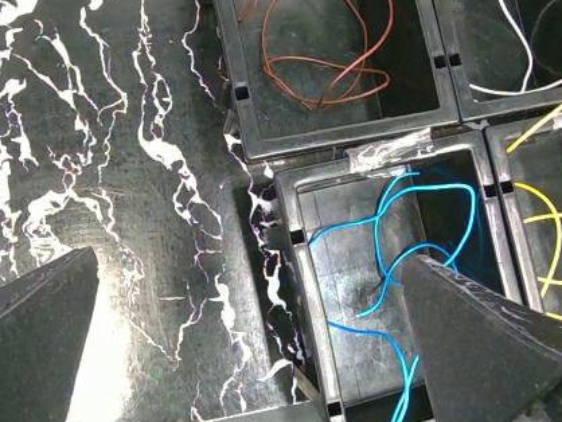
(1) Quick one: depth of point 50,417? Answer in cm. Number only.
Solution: 11.3
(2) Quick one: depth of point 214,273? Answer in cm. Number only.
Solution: 33.7
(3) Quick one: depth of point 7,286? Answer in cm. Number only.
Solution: 10.7
